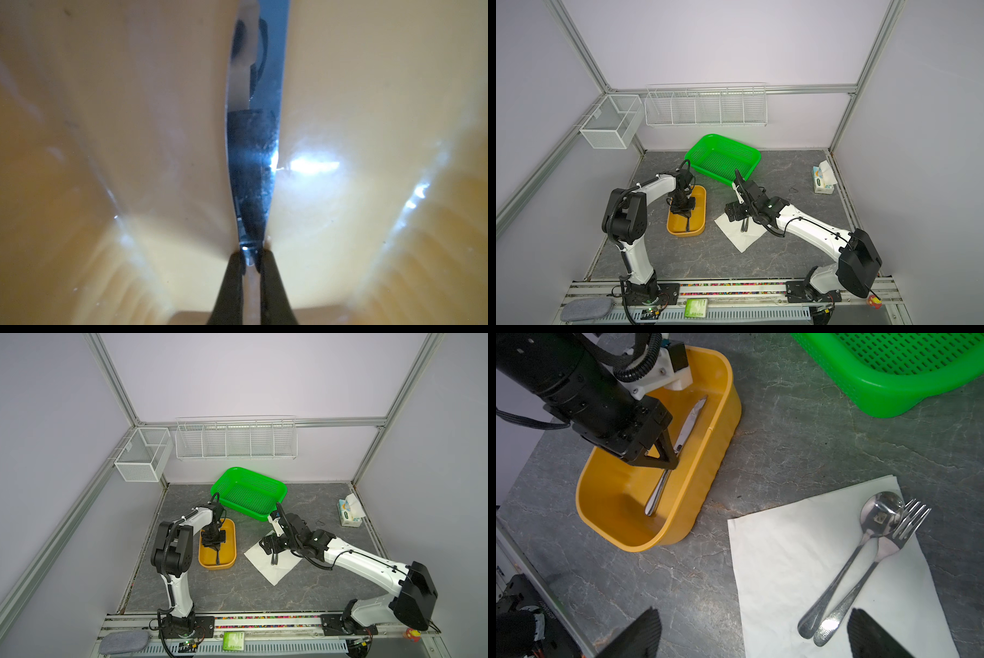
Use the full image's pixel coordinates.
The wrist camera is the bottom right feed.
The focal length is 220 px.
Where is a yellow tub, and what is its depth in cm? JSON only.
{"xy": [714, 451], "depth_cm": 26.8}
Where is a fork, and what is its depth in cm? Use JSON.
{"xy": [911, 518], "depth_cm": 22.1}
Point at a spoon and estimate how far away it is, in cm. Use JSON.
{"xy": [880, 513], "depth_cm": 22.3}
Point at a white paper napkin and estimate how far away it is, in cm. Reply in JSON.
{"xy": [792, 566], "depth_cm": 24.4}
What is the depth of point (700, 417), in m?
0.333
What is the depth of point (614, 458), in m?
0.318
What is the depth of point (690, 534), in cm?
29.6
